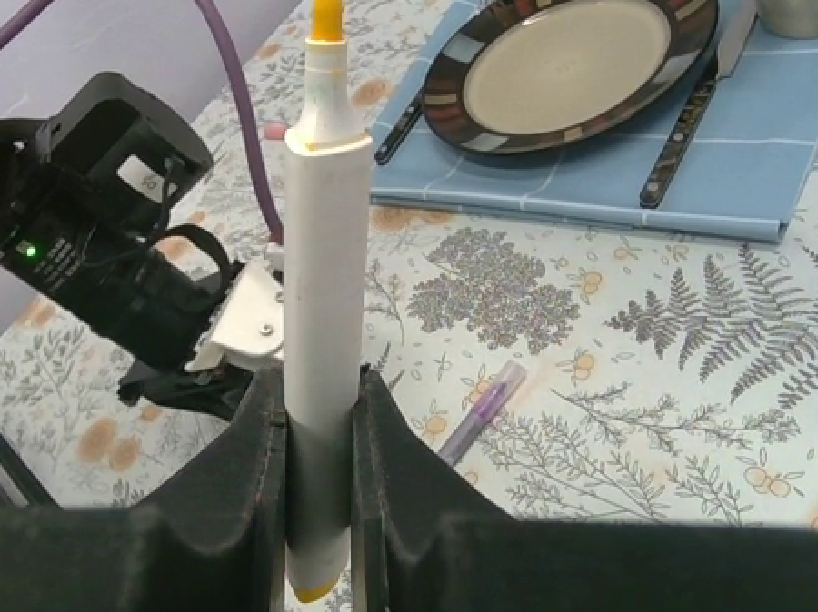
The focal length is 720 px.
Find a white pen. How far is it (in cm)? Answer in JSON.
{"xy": [328, 142], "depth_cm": 9.5}
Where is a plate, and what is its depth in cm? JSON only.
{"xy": [582, 44], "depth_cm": 55.7}
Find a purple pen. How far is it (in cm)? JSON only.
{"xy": [509, 378], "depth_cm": 41.7}
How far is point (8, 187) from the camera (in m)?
0.35
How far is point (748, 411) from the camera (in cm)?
34.9
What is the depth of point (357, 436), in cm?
10.7
